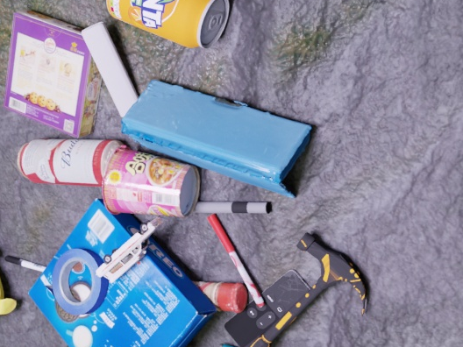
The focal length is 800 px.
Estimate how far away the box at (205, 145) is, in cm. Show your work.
Opposite edges: (131, 106), (297, 158)
True size ≈ 22.6 cm
Size in pixels = √((297 - 131)² + (158 - 106)²) = 174 px
Depth = focal length × true size / size in pixels = 800 × 22.6 / 174 = 103.9 cm
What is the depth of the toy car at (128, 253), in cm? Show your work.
Opposite edges: (99, 276), (162, 219)
True size ≈ 11.5 cm
Size in pixels = √((162 - 99)² + (276 - 219)²) = 85 px
Depth = focal length × true size / size in pixels = 800 × 11.5 / 85 = 108.2 cm
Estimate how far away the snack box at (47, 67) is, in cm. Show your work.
Opposite edges: (54, 18), (54, 128)
True size ≈ 15.9 cm
Size in pixels = 128 - 18 = 110 px
Depth = focal length × true size / size in pixels = 800 × 15.9 / 110 = 115.6 cm
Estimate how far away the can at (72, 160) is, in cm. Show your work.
Opposite edges: (22, 145), (126, 148)
True size ≈ 15.1 cm
Size in pixels = √((126 - 22)² + (148 - 145)²) = 104 px
Depth = focal length × true size / size in pixels = 800 × 15.1 / 104 = 116.2 cm
